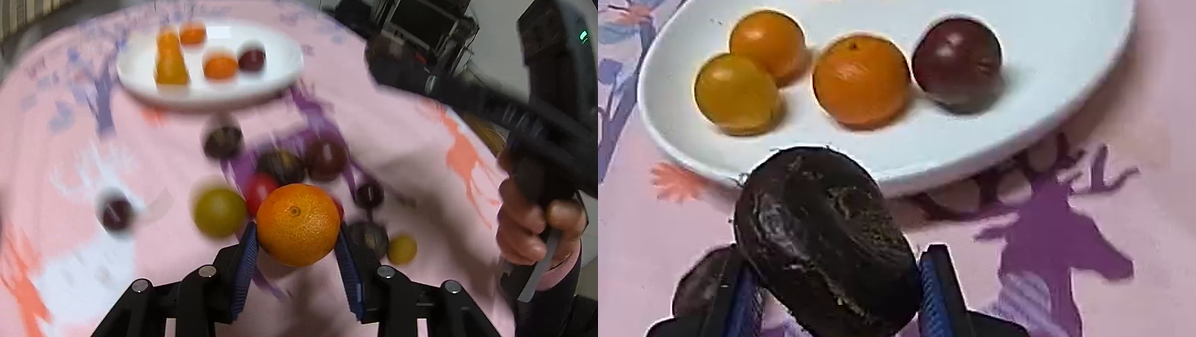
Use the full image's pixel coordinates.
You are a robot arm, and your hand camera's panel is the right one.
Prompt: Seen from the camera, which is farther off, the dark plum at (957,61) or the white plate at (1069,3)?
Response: The white plate.

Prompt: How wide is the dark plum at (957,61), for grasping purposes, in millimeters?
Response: 39 mm.

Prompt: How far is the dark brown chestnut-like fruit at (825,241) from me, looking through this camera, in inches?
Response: 4.1 in.

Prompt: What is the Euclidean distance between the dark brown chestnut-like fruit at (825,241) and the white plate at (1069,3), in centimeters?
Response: 26.9 cm.

